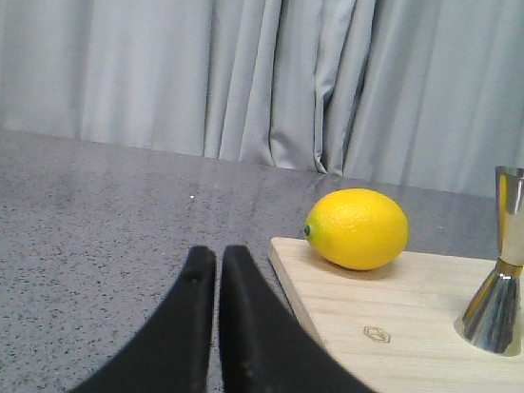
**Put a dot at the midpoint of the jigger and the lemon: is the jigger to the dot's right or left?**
right

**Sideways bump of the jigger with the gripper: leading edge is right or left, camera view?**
right

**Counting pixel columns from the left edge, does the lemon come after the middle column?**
yes

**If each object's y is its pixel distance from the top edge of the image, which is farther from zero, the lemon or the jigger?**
the jigger

